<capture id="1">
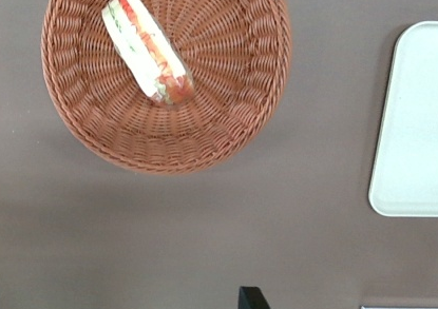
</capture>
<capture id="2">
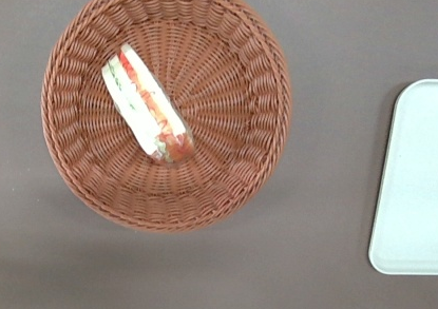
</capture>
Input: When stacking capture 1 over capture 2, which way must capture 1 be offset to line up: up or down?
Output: down
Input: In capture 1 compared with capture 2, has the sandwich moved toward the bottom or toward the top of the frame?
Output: toward the top
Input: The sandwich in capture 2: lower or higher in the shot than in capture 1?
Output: lower
